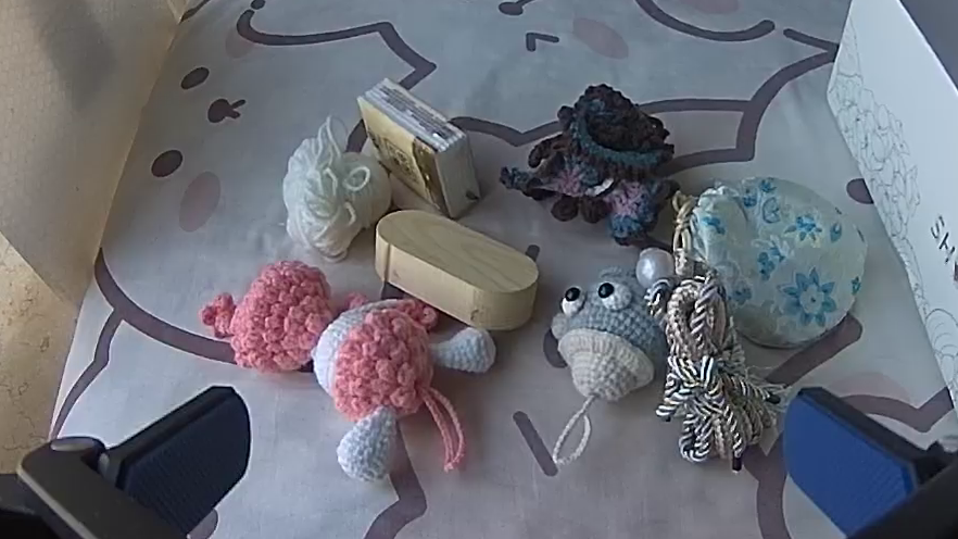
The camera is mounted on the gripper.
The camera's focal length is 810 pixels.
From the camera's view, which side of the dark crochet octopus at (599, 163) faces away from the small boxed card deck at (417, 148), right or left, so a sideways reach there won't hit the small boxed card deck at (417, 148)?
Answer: right
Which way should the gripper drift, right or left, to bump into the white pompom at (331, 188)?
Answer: left
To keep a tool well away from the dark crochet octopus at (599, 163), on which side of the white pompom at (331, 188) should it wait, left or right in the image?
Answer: left
